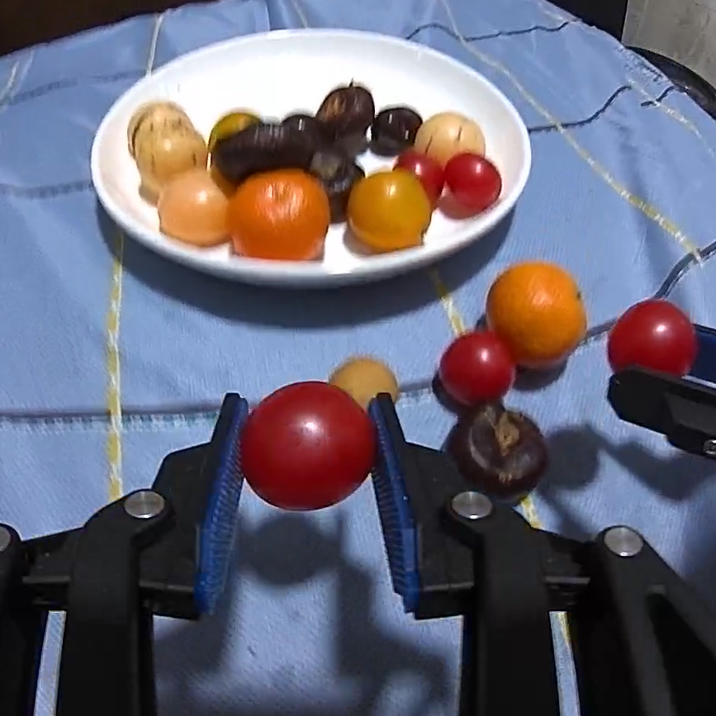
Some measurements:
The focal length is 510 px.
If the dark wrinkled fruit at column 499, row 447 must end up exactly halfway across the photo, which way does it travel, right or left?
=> left
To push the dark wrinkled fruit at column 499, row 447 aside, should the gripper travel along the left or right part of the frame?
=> right
